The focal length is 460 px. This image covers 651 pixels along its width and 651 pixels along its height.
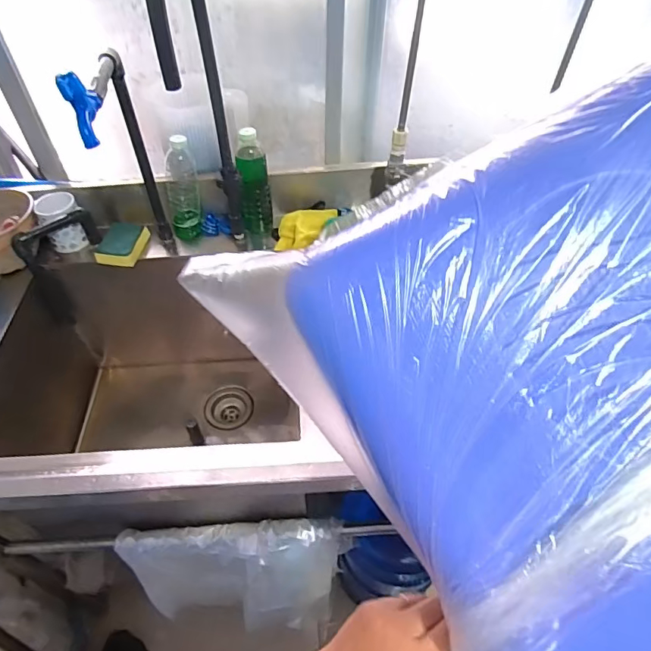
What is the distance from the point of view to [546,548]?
0.868 feet

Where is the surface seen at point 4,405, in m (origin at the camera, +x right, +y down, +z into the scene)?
(-0.615, 0.152, 0.829)

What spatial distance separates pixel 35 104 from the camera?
0.917 metres

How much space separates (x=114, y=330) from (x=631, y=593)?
1167 millimetres

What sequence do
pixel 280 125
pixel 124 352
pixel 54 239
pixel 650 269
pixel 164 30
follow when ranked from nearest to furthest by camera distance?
pixel 650 269
pixel 164 30
pixel 54 239
pixel 280 125
pixel 124 352

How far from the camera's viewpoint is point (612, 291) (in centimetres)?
25.5

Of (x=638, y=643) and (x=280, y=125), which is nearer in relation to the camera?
(x=638, y=643)

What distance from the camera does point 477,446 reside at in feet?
0.881

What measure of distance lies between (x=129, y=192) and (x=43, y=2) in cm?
37.8

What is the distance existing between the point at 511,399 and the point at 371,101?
851 millimetres

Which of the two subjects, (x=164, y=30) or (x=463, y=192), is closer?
(x=463, y=192)

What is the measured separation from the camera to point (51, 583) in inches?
40.19

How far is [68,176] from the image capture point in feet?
3.348

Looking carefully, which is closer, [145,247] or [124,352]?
[145,247]

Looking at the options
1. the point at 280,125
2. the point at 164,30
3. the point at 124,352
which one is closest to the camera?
the point at 164,30

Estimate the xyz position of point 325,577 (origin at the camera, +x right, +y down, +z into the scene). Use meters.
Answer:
(-0.003, 0.535, 0.976)

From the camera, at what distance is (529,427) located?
26.3cm

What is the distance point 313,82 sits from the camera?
94.1 cm

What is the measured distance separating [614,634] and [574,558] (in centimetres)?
4.5

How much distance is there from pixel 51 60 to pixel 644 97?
107.2 centimetres

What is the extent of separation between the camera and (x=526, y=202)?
25.8cm

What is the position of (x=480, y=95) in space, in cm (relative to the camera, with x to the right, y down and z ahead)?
(32.2, -48.2, 99.1)
